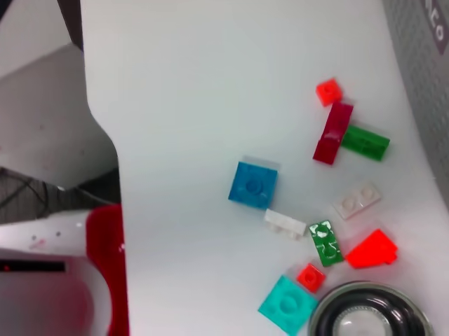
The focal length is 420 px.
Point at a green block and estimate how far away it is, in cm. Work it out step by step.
Pixel: (325, 241)
Opposite edges: (318, 223), (333, 263)
Size in pixels = sqrt((333 - 318)**2 + (263 - 223)**2) = 43 px
Physical size ~ 3.0 cm
Depth = focal length * physical size / size in pixels = 420 * 3.0 / 43 = 29.3 cm
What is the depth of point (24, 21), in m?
0.77
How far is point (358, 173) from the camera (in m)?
0.33
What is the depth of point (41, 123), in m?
0.87
